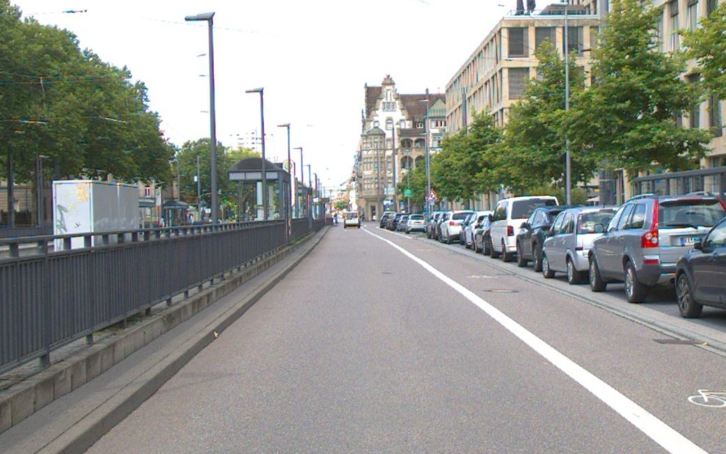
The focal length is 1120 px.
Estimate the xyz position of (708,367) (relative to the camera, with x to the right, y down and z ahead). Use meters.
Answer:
(3.41, 1.32, 10.97)

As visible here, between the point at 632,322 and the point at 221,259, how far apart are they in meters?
7.28

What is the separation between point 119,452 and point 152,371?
9.35 feet

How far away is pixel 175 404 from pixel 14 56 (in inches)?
2461

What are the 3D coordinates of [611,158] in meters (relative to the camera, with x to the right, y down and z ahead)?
(8.29, -2.18, 37.10)

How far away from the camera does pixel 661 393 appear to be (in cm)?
923

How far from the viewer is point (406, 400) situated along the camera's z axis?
873 centimetres

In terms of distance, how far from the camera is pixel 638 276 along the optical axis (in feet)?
61.7

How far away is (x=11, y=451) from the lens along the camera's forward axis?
6.19 meters

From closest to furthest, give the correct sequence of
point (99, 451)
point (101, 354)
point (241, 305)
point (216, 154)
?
point (99, 451), point (101, 354), point (241, 305), point (216, 154)

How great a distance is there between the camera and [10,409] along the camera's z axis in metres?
7.27

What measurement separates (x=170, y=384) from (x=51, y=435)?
295cm

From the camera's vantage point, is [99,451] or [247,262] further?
[247,262]

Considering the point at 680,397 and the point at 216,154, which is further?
the point at 216,154

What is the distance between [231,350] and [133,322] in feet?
3.83

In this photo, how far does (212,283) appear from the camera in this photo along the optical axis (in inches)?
742

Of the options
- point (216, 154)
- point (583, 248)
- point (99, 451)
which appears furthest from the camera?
point (583, 248)

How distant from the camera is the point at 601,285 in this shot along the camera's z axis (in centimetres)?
2169

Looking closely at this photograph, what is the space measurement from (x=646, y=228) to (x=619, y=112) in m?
18.5

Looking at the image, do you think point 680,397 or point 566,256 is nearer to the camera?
point 680,397

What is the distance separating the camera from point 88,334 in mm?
10322

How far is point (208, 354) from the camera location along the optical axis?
464 inches

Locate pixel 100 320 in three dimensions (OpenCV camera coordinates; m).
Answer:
(-2.38, 0.81, 10.34)
